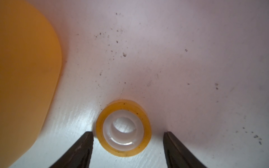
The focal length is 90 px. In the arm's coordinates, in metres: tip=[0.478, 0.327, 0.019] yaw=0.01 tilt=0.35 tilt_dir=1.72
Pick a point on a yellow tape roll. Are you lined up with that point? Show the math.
Yellow tape roll: at (124, 105)
Going straight down, the gripper lands at: (131, 136)
Offset right in the image ≈ -0.007 m
Offset up in the image ≈ 0.032 m
Image right, in the arm's axes = (cos(yaw), sin(yaw)) = (cos(0.01), sin(0.01)) = (1.000, 0.010)
Image up, in the arm's axes = (-sin(yaw), cos(yaw)) = (-0.010, 1.000)
Move = offset right * image right + offset up * image up = -0.007 * (1.000, 0.010) + 0.032 * (-0.010, 1.000) = (-0.007, 0.032) m
Goal = tip + move = (0.478, 0.327) + (-0.007, 0.032) = (0.471, 0.359) m
Length of the move = sqrt((-0.007)^2 + 0.032^2) = 0.033 m
Lined up (within 0.02 m)? 0.033 >= 0.02, so no
